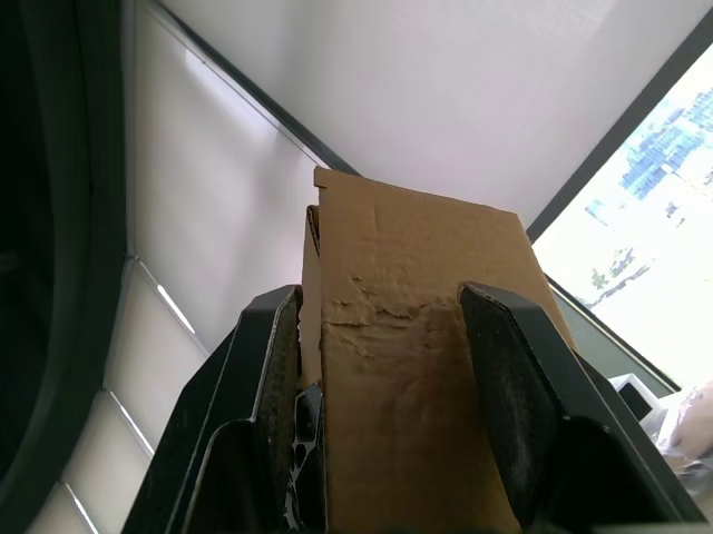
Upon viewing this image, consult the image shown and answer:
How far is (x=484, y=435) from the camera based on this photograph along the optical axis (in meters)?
0.09

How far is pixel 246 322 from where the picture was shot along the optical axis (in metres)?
0.08

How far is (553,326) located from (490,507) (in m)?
0.04

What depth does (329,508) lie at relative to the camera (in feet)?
0.25

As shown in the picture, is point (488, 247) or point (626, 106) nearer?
point (488, 247)

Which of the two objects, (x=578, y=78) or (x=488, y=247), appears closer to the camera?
(x=488, y=247)

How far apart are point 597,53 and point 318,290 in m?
0.74

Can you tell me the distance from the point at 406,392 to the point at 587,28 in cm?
75.2

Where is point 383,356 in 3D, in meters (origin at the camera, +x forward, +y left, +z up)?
(0.097, -0.007, -0.020)

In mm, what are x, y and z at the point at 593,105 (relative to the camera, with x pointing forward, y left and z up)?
(686, -376, 250)

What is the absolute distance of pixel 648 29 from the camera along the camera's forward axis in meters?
0.61

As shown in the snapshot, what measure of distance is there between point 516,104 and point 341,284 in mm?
754

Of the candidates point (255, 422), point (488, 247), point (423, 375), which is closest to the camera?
point (255, 422)

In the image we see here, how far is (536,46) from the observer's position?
697 mm

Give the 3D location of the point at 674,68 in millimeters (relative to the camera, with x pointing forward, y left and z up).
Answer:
(611, -450, 274)

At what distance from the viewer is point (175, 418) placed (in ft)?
0.21

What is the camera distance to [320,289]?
0.342ft

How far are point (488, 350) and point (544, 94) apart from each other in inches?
29.71

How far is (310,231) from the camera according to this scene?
0.397 ft

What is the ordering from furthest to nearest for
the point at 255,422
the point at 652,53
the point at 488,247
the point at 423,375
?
the point at 652,53 → the point at 488,247 → the point at 423,375 → the point at 255,422

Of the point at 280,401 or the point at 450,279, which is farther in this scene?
the point at 450,279

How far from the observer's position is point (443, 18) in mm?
762

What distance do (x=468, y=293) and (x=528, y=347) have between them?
1.24 inches
